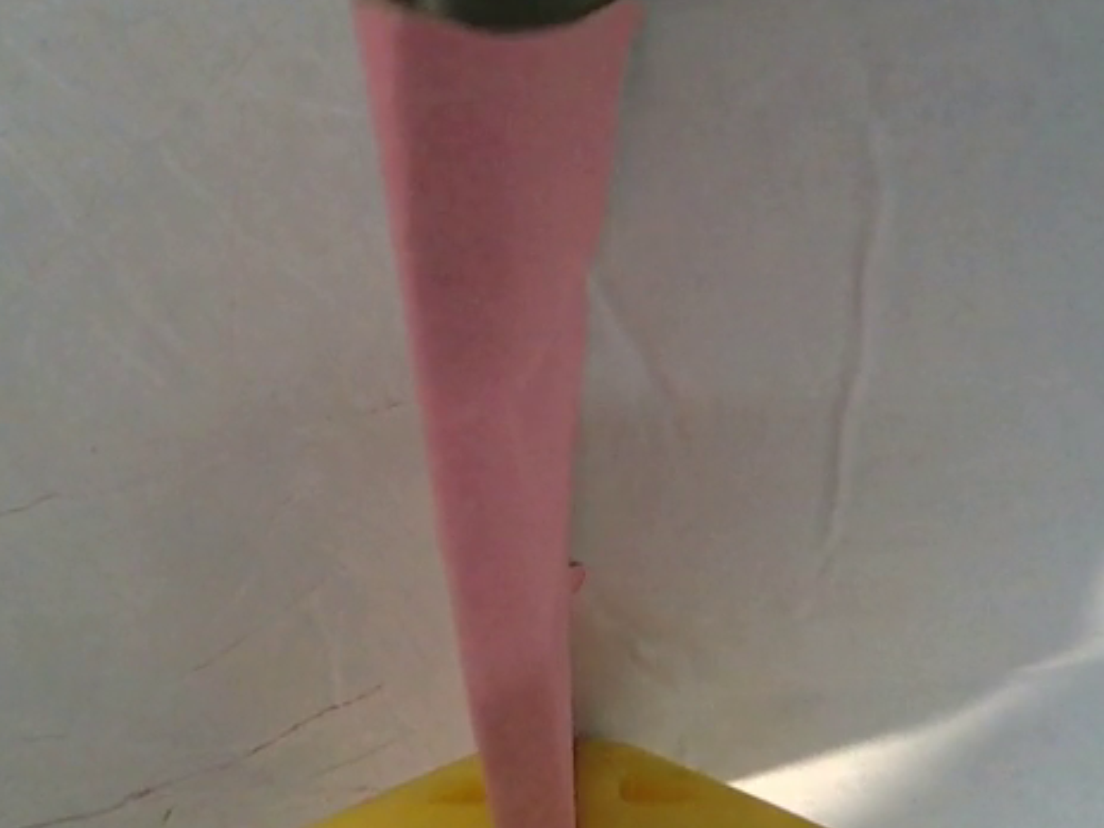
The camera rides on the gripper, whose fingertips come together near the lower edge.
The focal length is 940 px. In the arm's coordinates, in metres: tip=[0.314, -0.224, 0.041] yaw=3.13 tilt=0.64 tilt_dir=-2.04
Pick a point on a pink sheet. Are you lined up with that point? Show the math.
Pink sheet: at (496, 122)
Spot straight below the gripper: (495, 751)
Error right in the image ~ -0.006 m
Error up in the image ~ 0.071 m
Image right, in the arm's axes = (cos(yaw), sin(yaw)) = (cos(3.13), sin(3.13)) = (-1.000, 0.012)
Image up, in the arm's axes = (-sin(yaw), cos(yaw)) = (-0.012, -1.000)
Move = error right * image right + error up * image up = -0.006 * (-1.000, 0.012) + 0.071 * (-0.012, -1.000) = (0.005, -0.071) m
New position = tip + move = (0.314, -0.224) + (0.005, -0.071) = (0.319, -0.295) m
Length of the move = sqrt(0.005**2 + (-0.071)**2) = 0.071 m
Lined up (within 0.02 m)? 0.071 >= 0.02, so no
